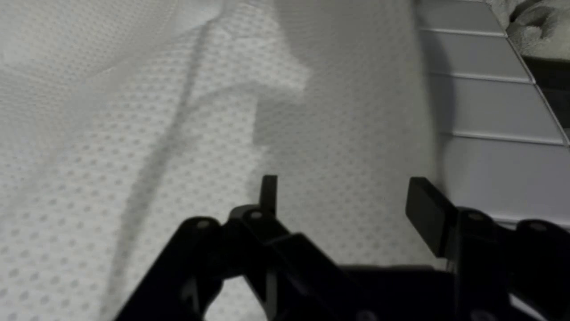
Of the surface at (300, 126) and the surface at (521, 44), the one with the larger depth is the surface at (521, 44).
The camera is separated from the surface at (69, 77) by 31 centimeters.
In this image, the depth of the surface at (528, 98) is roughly 29 centimeters.
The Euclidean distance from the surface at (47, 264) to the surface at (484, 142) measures 30 centimeters.
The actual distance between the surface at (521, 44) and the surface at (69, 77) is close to 52 centimeters.
